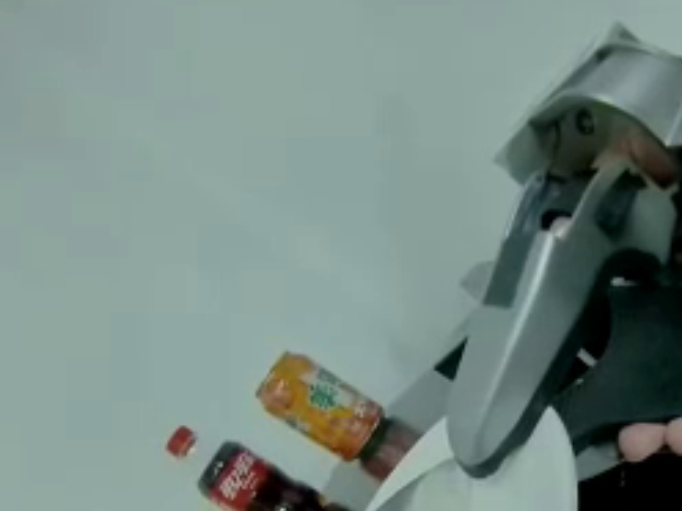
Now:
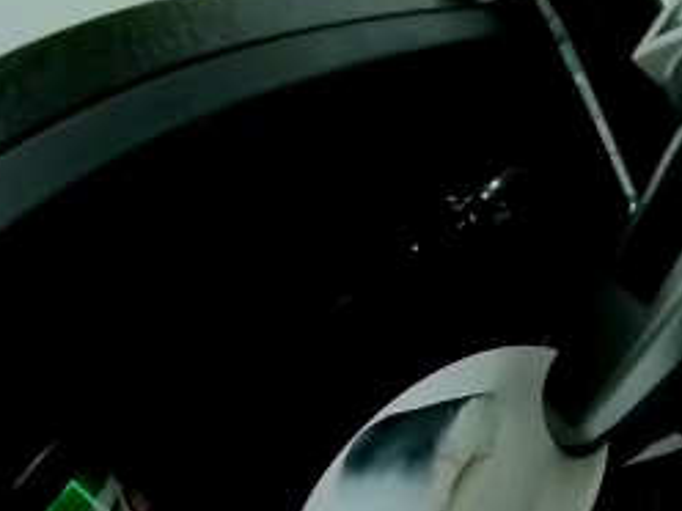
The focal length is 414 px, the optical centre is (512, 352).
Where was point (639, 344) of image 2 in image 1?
moved
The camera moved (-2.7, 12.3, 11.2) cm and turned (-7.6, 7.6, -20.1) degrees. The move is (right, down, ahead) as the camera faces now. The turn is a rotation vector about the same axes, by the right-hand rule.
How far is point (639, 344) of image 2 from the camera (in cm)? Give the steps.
Same point in image 1: it moved, so can't triangulate
Depth by eye ≈ 9.9 cm
